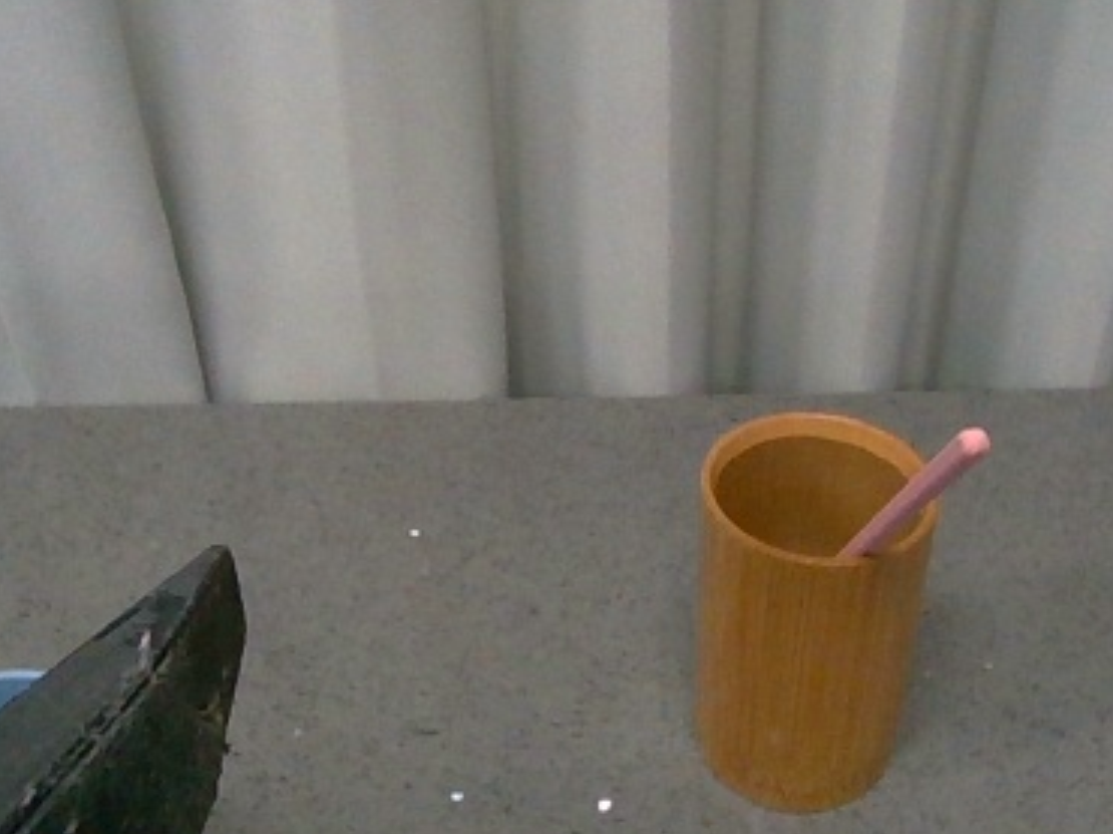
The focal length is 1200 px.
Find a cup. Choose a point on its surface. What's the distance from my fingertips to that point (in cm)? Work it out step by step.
Where the fingertips would meet: at (702, 579), depth: about 10.0 cm
Cup: at (804, 627), depth: about 39.8 cm
Ahead = object depth - fingertip depth = 39.8 - 10.0 = 29.8 cm
Right of the fingertips: about 5.7 cm
Down from the fingertips: about 8.3 cm
Distance = sqrt(ahead^2 + right^2 + down^2) = sqrt(29.8^2 + 5.7^2 + 8.3^2) = 31.5 cm
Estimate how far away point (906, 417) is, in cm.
66.7
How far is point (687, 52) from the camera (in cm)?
58.7
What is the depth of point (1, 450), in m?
0.636
